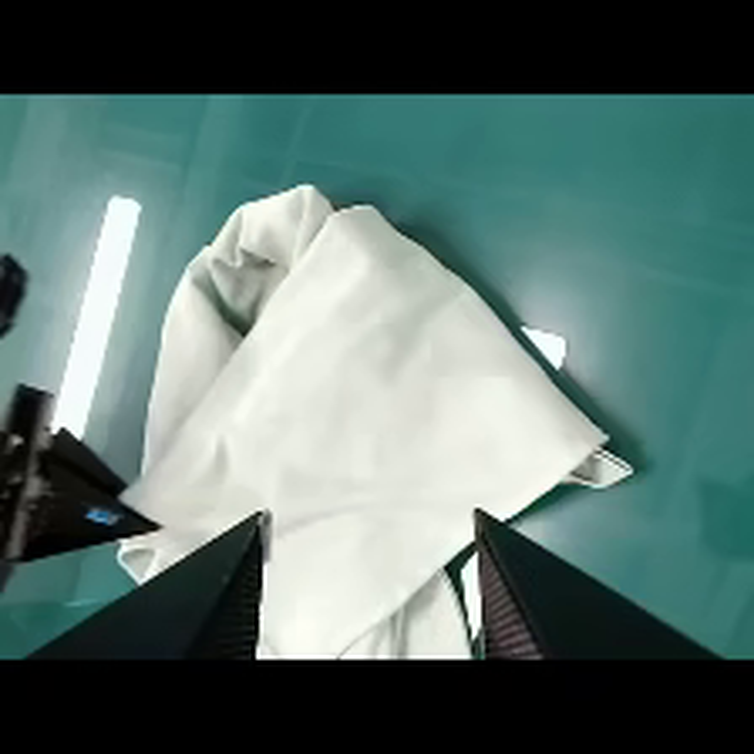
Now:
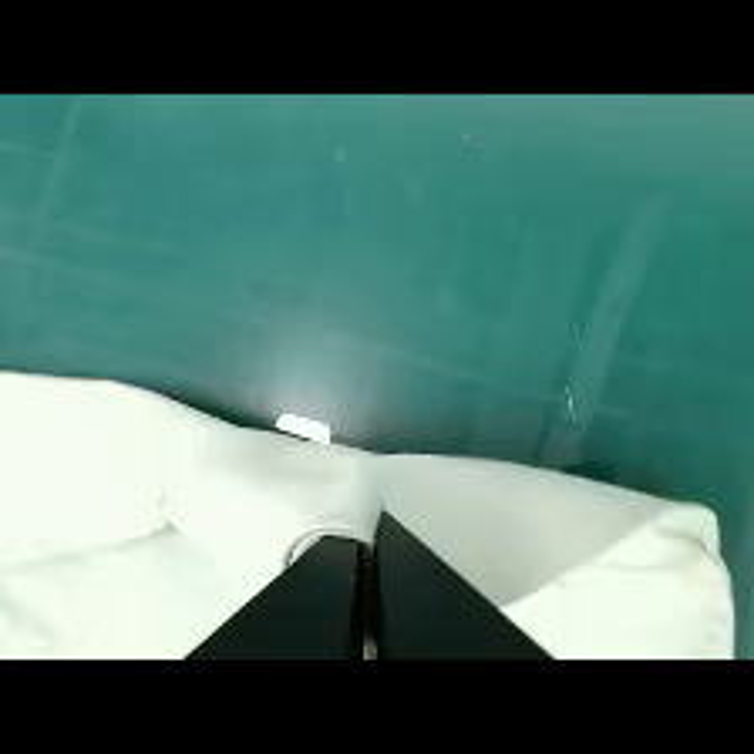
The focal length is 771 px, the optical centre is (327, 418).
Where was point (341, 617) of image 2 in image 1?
on the gripper
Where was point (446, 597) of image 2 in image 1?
on the gripper
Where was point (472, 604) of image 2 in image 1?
on the gripper
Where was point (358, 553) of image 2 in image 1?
on the gripper
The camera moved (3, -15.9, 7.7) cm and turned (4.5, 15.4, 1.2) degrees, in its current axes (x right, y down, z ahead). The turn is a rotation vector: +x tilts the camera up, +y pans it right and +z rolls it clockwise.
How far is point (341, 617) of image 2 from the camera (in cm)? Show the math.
Match in image 1: it moves with the camera, so can't triangulate
Depth by eye ≈ 11.5 cm
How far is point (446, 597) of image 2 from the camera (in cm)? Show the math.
Match in image 1: it moves with the camera, so can't triangulate
Depth by eye ≈ 12.1 cm
